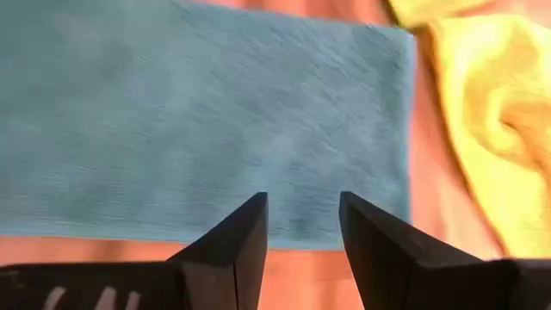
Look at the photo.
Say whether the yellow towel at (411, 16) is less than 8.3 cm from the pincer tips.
no
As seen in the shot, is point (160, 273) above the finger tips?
no
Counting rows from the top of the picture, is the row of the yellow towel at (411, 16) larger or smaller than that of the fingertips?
smaller
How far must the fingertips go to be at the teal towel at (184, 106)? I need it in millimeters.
96 mm
